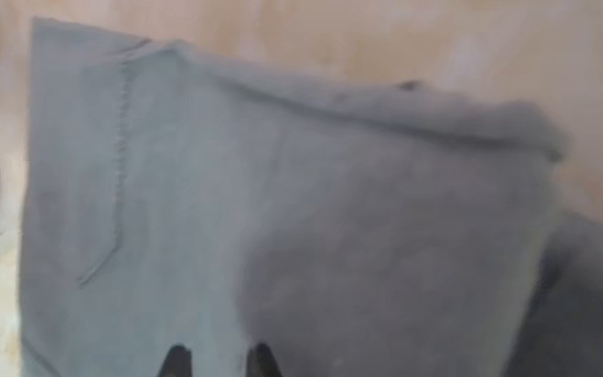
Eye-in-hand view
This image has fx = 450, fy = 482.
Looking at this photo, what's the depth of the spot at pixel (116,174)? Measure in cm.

About 12.9 cm

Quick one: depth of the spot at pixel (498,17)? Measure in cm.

About 13.3 cm

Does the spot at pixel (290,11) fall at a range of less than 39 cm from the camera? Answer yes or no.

Yes

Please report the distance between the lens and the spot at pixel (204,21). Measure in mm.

About 183 mm

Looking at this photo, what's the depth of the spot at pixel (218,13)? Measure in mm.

About 179 mm

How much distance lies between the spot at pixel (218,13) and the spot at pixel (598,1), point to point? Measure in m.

About 0.123 m

